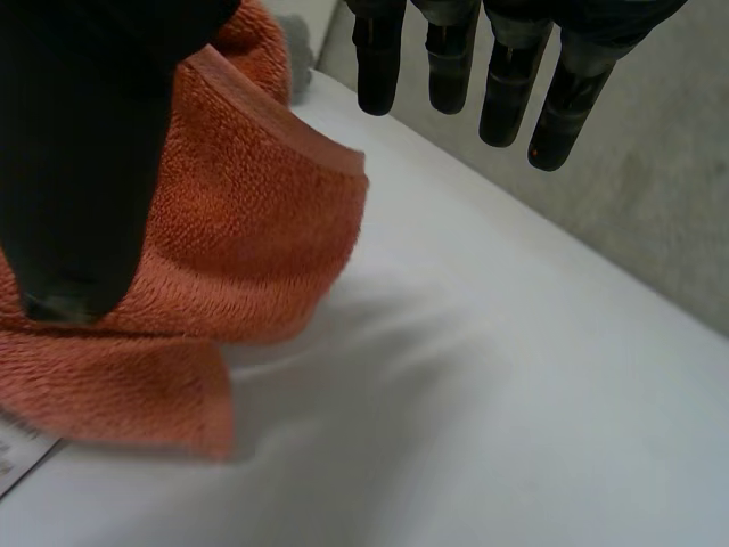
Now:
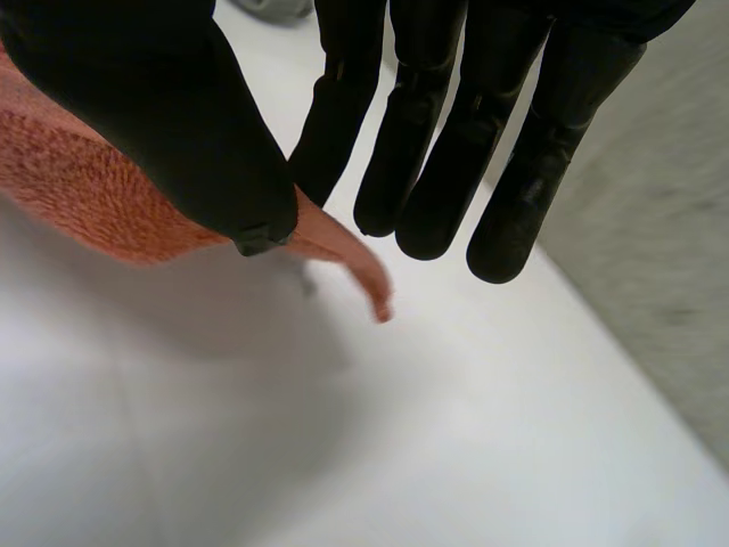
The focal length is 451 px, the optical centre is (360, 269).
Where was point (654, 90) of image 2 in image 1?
[675, 73]
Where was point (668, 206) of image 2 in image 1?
[725, 182]
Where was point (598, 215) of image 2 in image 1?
[652, 207]
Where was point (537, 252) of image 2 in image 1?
[598, 258]
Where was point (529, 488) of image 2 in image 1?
out of view
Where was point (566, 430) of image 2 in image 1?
out of view
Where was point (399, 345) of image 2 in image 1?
[570, 417]
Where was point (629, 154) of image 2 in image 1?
[667, 140]
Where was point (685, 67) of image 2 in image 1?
[702, 45]
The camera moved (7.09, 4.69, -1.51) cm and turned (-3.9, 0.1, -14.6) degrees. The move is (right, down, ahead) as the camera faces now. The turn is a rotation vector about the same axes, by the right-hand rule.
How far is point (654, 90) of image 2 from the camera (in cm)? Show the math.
In image 1: (675, 73)
Lens distortion: small
With the camera's turn undone = (675, 73) rotated by (3.9, -0.1, 14.6) degrees = (726, 125)
Shift in x = 726 − 654 = 72 px
Pixels from centre = 726 − 360 = 366 px
Depth = (focal length × move right − pixels from centre × move ahead) / shift = (451 × 7.09 − 366 × (-1.51)) / 72 = (3197.59 − (-552.66)) / 72 = 3750.25 / 72 = 52.1 cm
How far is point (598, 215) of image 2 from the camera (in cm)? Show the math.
In image 1: (652, 207)
Lens distortion: small
With the camera's turn undone = (652, 207) rotated by (3.9, -0.1, 14.6) degrees = (663, 252)
Shift in x = 663 − 598 = 65 px
Pixels from centre = 663 − 360 = 303 px
Depth = (focal length × move right − pixels from centre × move ahead) / shift = (451 × 7.09 − 303 × (-1.51)) / 65 = (3197.59 − (-457.53)) / 65 = 3655.12 / 65 = 56.2 cm
